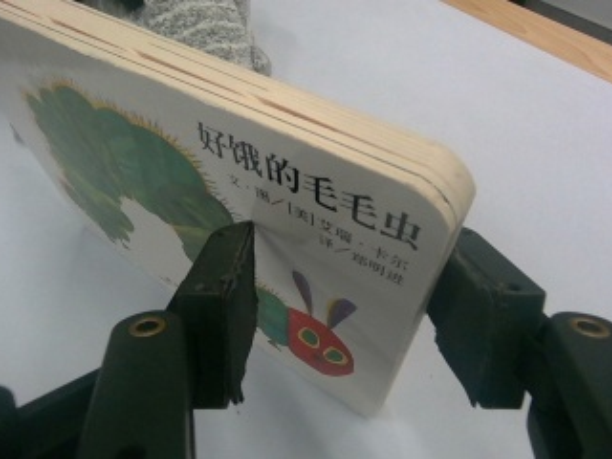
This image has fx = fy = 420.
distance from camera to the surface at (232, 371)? 7 cm
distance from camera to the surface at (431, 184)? 6 cm
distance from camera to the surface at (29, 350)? 18 cm
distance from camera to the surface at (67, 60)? 9 cm
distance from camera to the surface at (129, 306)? 20 cm
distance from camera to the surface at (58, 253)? 22 cm
